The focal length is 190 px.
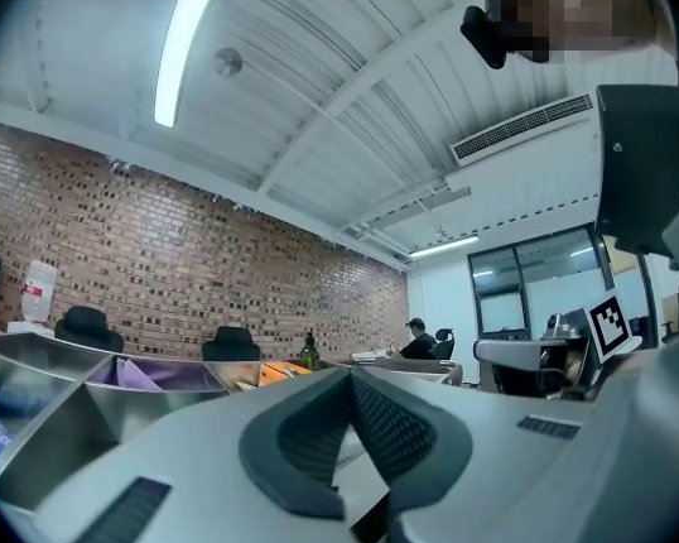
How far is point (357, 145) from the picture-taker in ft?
6.598

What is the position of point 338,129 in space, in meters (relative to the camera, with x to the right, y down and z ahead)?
(-0.030, -1.576, 1.807)

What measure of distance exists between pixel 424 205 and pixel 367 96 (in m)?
1.980

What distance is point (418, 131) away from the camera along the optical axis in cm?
172.7

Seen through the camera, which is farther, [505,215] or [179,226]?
[505,215]

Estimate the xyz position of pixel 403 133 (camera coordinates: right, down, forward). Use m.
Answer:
(0.694, -1.565, 1.772)

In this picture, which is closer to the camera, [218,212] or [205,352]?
[205,352]

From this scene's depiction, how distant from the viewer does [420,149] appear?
1.955m

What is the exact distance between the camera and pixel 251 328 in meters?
2.098

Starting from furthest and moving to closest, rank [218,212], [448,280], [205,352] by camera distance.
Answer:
[448,280], [218,212], [205,352]

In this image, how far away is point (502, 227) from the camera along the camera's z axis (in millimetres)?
3339

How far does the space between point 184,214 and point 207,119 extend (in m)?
1.107

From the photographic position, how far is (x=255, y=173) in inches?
96.09

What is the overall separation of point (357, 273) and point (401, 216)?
1395mm

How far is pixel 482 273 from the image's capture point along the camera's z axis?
13.432 feet

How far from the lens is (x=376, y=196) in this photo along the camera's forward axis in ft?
9.467

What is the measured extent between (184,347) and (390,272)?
170.30 inches

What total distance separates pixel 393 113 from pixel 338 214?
78.61 inches

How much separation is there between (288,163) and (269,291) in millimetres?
1590

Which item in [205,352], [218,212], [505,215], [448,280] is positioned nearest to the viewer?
[205,352]

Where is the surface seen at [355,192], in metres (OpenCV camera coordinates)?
(0.237, -1.242, 2.825)

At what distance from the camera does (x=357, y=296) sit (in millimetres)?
3616

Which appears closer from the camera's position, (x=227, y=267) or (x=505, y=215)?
(x=227, y=267)
